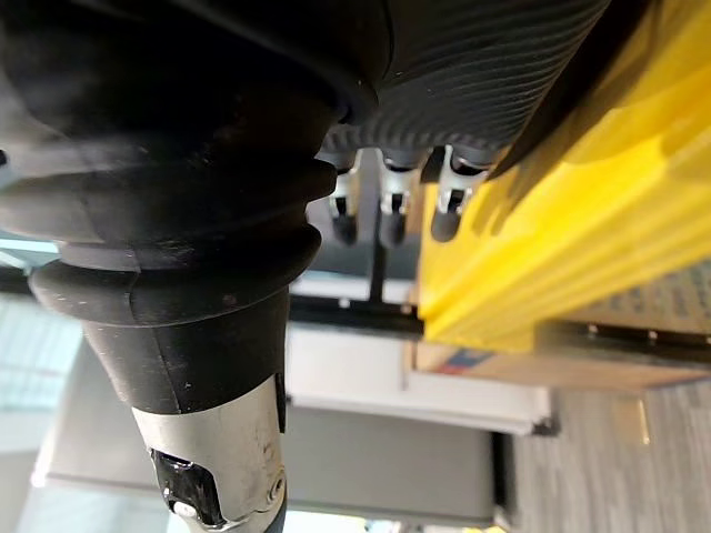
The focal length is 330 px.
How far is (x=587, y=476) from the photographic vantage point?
0.924 meters

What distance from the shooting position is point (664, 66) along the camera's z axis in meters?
0.077

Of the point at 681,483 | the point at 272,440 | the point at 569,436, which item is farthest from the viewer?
the point at 569,436

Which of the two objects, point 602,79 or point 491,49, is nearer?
point 491,49

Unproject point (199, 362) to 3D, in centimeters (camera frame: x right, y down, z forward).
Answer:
(-3.0, 1.7, 6.7)

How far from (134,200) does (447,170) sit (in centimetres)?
11.3

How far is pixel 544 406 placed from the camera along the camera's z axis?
3.593 feet

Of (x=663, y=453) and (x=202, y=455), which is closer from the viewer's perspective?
(x=202, y=455)

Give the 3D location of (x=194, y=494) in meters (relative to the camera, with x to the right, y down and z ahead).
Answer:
(-0.038, 0.053, 0.083)

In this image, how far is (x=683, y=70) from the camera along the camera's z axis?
0.242 ft

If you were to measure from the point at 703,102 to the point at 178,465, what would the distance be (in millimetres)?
145

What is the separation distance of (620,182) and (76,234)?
131mm

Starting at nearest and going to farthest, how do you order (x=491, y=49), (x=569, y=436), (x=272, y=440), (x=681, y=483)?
(x=491, y=49), (x=272, y=440), (x=681, y=483), (x=569, y=436)

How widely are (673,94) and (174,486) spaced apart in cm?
15.2

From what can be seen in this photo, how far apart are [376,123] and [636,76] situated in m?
0.068

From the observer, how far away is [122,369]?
6.7 centimetres

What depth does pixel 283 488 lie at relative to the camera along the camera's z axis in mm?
102

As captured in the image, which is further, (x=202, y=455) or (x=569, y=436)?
(x=569, y=436)

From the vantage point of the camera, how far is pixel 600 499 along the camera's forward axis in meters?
0.880

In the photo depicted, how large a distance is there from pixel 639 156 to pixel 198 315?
4.57 inches

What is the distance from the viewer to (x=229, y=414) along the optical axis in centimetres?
7.7

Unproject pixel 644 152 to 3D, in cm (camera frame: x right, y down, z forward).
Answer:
(7.9, -3.4, 8.8)

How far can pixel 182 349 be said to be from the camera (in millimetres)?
65
